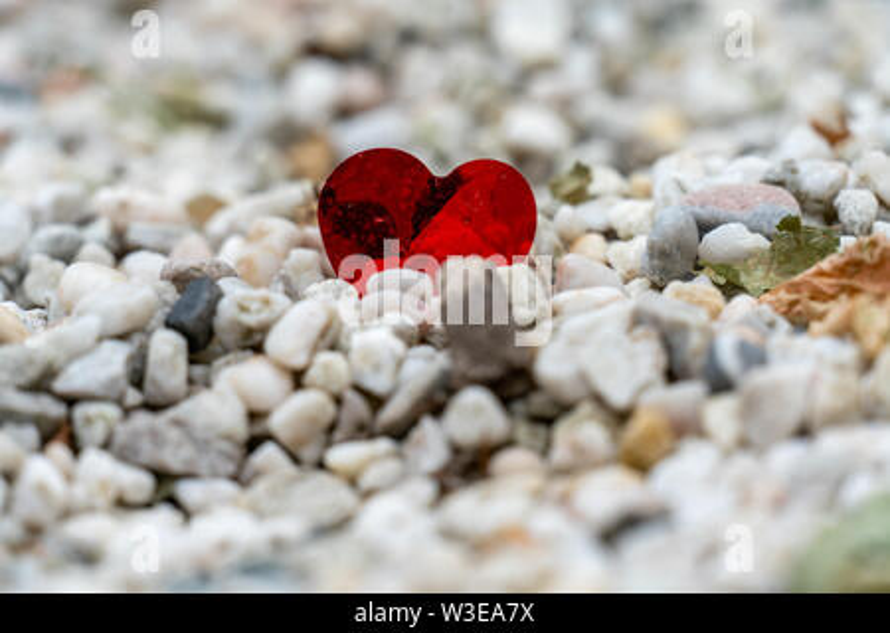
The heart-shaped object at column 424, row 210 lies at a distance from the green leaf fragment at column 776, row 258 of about 5.2 centimeters.
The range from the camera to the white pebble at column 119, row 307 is 23.2 centimeters.
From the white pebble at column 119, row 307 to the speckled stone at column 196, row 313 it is 1.0 centimeters.
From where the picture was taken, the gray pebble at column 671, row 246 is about 25.2 centimeters away.
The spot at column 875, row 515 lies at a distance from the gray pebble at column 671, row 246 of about 6.8 centimeters.
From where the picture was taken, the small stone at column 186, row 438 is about 22.1 centimeters away.
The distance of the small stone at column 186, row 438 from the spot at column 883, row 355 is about 8.9 centimeters.
